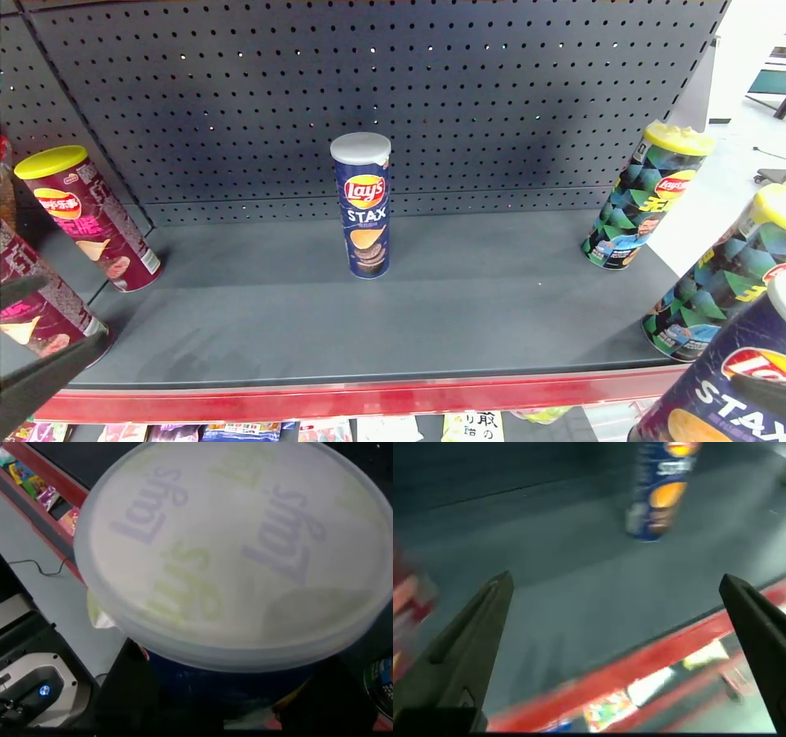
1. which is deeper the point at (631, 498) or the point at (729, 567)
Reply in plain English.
Of the point at (631, 498) and the point at (729, 567), the one with the larger depth is the point at (631, 498).
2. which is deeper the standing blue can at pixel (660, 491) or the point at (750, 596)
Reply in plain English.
Of the standing blue can at pixel (660, 491) and the point at (750, 596), the one with the larger depth is the standing blue can at pixel (660, 491).
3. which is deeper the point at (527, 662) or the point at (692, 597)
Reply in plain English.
Of the point at (527, 662) and the point at (692, 597), the one with the larger depth is the point at (692, 597).
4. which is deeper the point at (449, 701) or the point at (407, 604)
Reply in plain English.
Of the point at (449, 701) and the point at (407, 604), the one with the larger depth is the point at (407, 604).
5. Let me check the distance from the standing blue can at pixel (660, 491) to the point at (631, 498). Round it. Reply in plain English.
Going straight from the standing blue can at pixel (660, 491) to the point at (631, 498) covers 5 inches.
